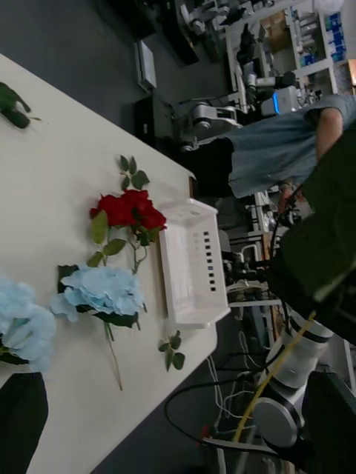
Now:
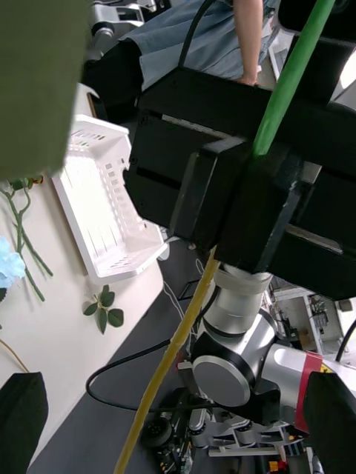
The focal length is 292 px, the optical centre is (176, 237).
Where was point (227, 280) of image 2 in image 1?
[290, 342]
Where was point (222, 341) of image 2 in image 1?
[279, 391]
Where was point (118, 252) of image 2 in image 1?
[189, 305]
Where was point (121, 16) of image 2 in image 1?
[218, 114]
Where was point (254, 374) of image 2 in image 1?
[301, 423]
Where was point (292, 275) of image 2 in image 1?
[339, 331]
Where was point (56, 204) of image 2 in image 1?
[157, 258]
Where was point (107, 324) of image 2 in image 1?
[171, 364]
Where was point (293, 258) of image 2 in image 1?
[340, 323]
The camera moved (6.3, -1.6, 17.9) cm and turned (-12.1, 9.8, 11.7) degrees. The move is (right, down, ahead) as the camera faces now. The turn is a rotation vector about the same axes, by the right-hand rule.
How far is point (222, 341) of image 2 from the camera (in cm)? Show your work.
Same point in image 1: (279, 391)
Lens distortion: small
With the camera's turn undone = (279, 391) rotated by (12.1, -9.8, -11.7) degrees = (240, 298)
Shift in y = 298 − 341 = -43 px
Pixels from centre = 298 − 237 = 61 px
Depth = (focal length × move down − pixels from centre × move ahead) / shift = (292 × (-1.6) − 61 × 17.9) / (-43) = (-467.2 − 1091.9) / (-43) = -1559.1 / (-43) = 36.3 cm
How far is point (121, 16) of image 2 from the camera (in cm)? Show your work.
Same point in image 1: (218, 114)
Lens distortion: too large to triangulate
Depth by eye ≈ 173.3 cm
